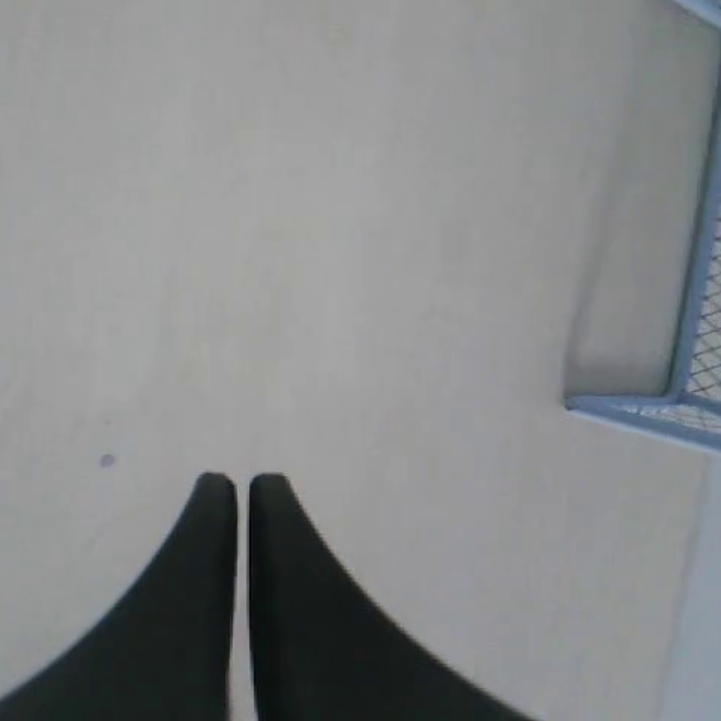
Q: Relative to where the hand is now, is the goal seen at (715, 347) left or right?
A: Looks like right.
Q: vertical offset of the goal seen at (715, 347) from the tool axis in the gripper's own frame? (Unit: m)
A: Move the gripper 0.072m down.
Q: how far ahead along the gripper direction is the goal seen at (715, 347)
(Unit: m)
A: 0.257m in the pointing direction.
